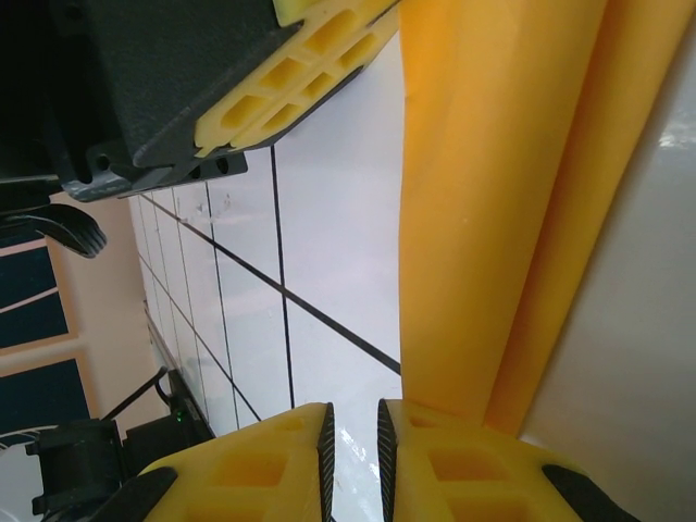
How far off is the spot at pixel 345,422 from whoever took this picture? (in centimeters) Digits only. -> 16.1
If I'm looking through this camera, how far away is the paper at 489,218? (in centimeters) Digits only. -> 7.0
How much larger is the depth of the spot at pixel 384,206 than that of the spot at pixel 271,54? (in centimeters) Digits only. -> 4.6
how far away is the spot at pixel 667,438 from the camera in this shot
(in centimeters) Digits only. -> 6.7
